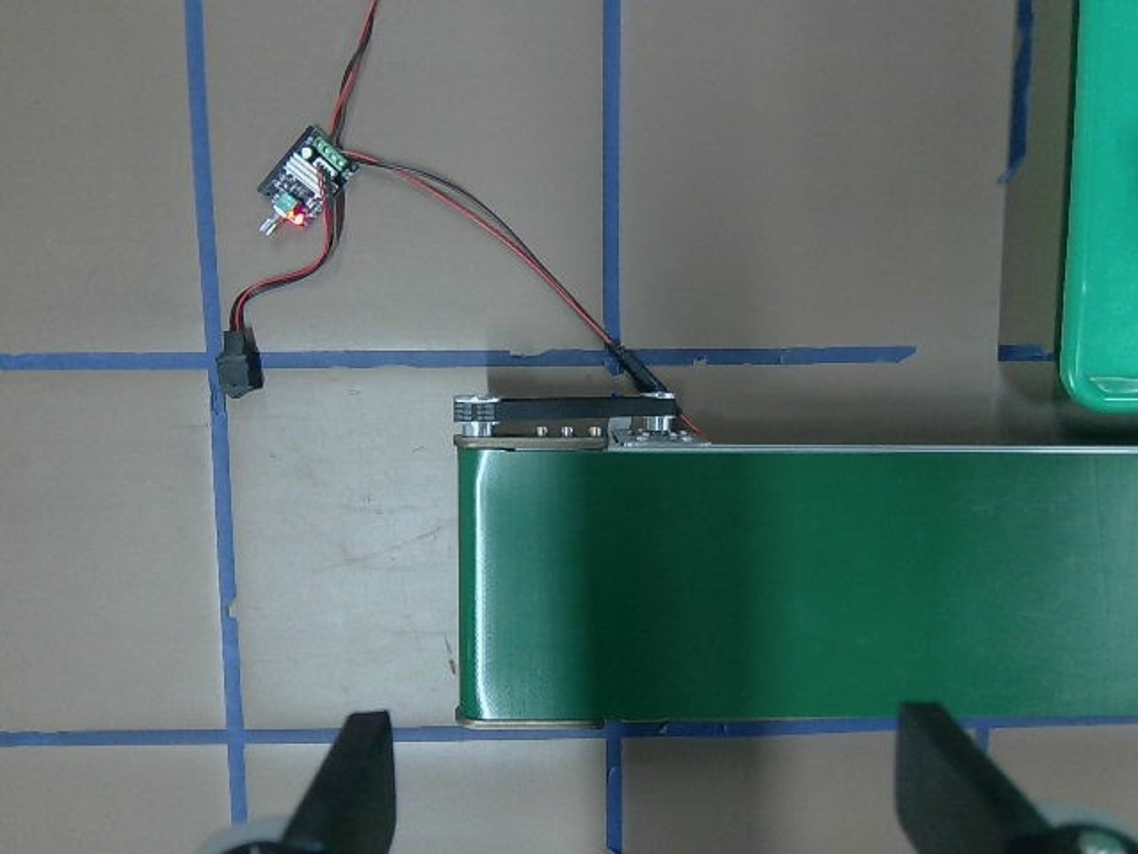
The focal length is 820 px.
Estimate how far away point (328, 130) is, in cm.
48.0
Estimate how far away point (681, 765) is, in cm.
52.9
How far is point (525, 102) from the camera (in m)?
0.481
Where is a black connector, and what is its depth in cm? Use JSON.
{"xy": [239, 363], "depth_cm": 48.0}
